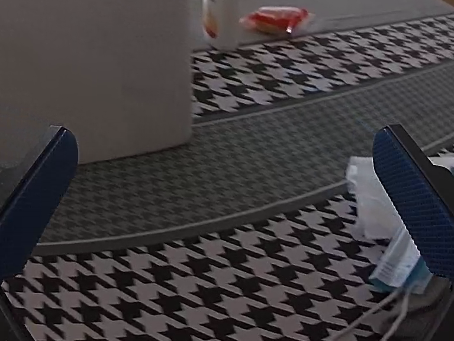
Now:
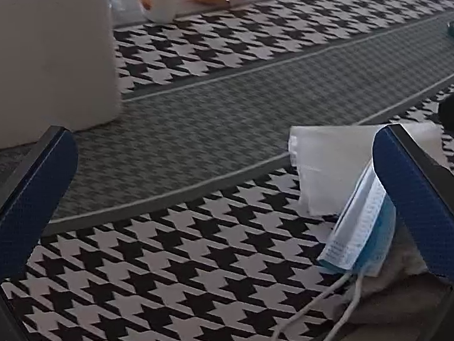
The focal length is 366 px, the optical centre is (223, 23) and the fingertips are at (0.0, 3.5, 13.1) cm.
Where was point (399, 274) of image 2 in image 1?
[443, 292]
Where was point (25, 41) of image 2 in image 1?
[107, 69]
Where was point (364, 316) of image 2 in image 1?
[409, 330]
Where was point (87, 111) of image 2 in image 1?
[159, 134]
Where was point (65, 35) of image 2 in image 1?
[148, 65]
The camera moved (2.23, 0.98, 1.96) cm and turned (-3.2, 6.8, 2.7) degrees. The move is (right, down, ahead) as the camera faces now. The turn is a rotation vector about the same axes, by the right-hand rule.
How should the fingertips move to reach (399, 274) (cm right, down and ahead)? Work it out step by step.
In image 1: (443, 292)
Lens distortion: too large to triangulate
Depth ≈ 13.5 cm
Right of the camera ≈ 8.8 cm
Down from the camera ≈ 12.5 cm
From the fingertips = (right, down, depth) - fingertips = (8.8, 12.5, 13.5) - (0.0, 3.5, 13.1) = (8.8, 9.0, 0.4) cm
Between the fingers? no
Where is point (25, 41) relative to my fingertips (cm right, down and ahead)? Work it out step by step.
In image 1: (107, 69)
Lens distortion: too large to triangulate
Depth ≈ 20.6 cm
Right of the camera ≈ -12.5 cm
Down from the camera ≈ 1.1 cm
From the fingertips = (right, down, depth) - fingertips = (-12.5, 1.1, 20.6) - (0.0, 3.5, 13.1) = (-12.5, -2.4, 7.5) cm
Between the fingers? no
